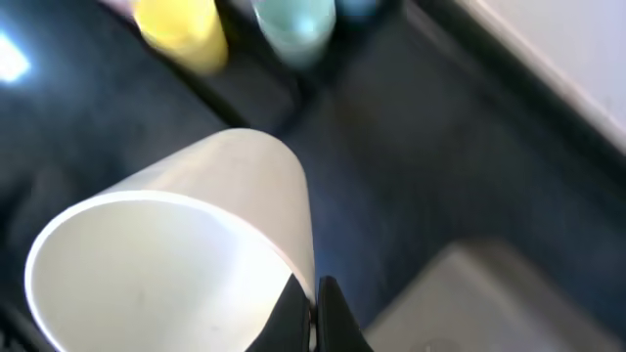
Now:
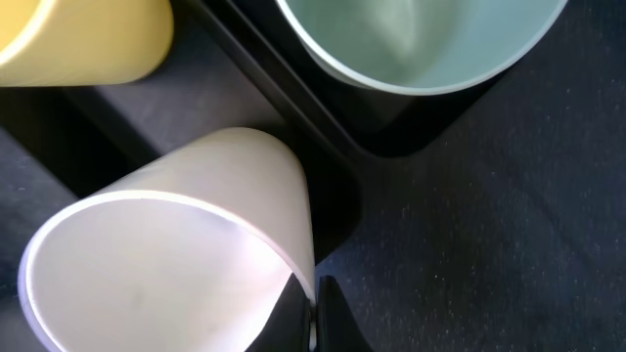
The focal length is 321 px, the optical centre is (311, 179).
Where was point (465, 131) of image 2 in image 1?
[342, 67]
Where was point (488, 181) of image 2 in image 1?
[357, 89]
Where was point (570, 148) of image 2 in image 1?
[394, 71]
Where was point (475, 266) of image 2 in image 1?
[359, 134]
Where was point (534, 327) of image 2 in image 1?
[398, 168]
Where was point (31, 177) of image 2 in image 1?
[150, 99]
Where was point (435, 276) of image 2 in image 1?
[339, 140]
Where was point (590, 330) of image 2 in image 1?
[430, 169]
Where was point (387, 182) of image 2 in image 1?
[309, 92]
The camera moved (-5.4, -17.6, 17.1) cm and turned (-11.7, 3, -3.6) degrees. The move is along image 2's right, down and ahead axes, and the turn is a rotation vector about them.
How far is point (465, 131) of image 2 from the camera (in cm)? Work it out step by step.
In image 1: (342, 67)
Lens distortion: small
Corrected for the turn = (342, 67) rotated by (11.7, -3, 3.6) degrees = (337, -11)
Parallax in y = -11 - 131 = -142 px
Pixels from centre = -11 - 179 = -190 px
Depth = (focal length · move down - pixels from centre · move ahead) / parallax = (321 · (-17.6) - (-190) · 17.1) / (-142) = (-5649.6 - (-3249)) / (-142) = -2400.6 / (-142) = 16.9 cm
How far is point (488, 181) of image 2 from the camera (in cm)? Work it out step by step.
In image 1: (357, 89)
Lens distortion: small
Corrected for the turn = (357, 89) rotated by (11.7, -3, 3.6) degrees = (351, 17)
Parallax in y = 17 - 181 = -164 px
Pixels from centre = 17 - 179 = -162 px
Depth = (focal length · move down - pixels from centre · move ahead) / parallax = (321 · (-17.6) - (-162) · 17.1) / (-164) = (-5649.6 - (-2770.2)) / (-164) = -2879.4 / (-164) = 17.6 cm
